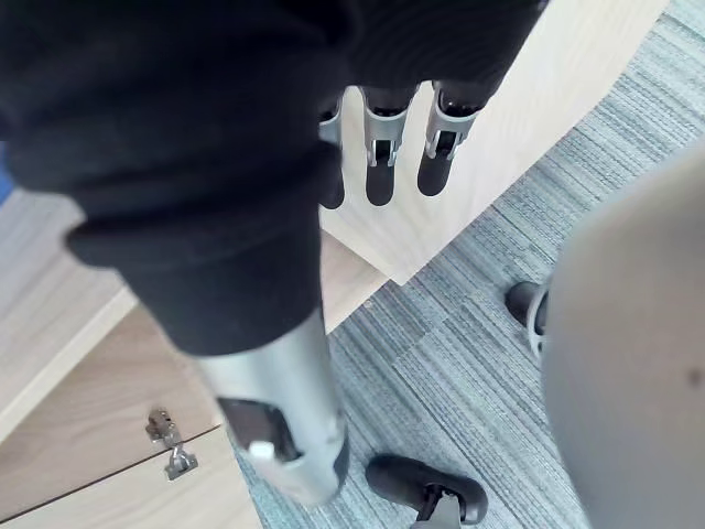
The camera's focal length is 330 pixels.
does the point at (248, 485) sit closer to the lens than the point at (509, 24) does
[1] Yes
[2] No
Answer: [2] No
Distance of the point at (629, 139) from camera < 33 cm?
[1] Yes
[2] No
Answer: [2] No
The point at (423, 185) vs the point at (695, 440): is the first one farther from the camera?
[1] Yes
[2] No
Answer: [1] Yes
Measure the point at (509, 24) to the point at (695, 440), straight line.
[1] 7.3 cm
[2] 11.5 cm
Answer: [2] 11.5 cm
Not the pixel distance, the real one: how far is the point at (648, 123) from the point at (629, 139)?
[1] 5.2 cm
[2] 3.7 cm
Answer: [2] 3.7 cm
